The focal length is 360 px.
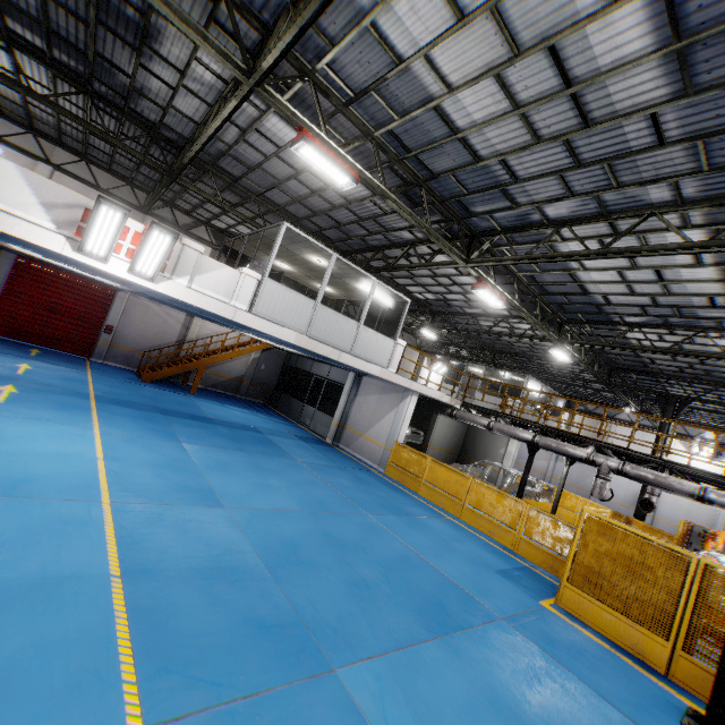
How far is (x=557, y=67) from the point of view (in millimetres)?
5883

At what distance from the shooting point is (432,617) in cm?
593

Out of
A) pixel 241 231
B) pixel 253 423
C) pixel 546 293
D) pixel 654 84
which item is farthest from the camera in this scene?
pixel 241 231

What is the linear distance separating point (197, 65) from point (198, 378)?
1403 centimetres

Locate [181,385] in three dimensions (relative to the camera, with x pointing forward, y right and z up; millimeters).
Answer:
(20281, -10109, -1299)

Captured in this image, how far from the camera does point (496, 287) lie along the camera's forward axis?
42.6ft

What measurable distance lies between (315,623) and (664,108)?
31.3ft

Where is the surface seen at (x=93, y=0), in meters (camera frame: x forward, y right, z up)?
(7.76, -5.76, 7.75)

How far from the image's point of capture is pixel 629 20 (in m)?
5.03

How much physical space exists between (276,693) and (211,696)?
644 millimetres

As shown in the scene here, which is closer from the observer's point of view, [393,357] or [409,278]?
[393,357]

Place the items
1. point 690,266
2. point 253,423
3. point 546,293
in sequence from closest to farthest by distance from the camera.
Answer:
point 690,266
point 546,293
point 253,423

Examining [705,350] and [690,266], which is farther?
[705,350]

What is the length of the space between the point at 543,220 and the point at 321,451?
11.8 meters

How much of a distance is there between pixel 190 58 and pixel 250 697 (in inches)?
465

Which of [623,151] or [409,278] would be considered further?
[409,278]

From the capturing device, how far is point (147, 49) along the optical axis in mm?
8633

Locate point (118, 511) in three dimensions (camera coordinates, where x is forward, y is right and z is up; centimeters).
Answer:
(586, -395, -241)

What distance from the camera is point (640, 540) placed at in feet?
24.6

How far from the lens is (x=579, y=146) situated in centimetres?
730

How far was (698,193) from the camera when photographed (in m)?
7.43

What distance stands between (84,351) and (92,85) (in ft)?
40.1

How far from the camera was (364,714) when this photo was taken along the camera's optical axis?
3744 millimetres
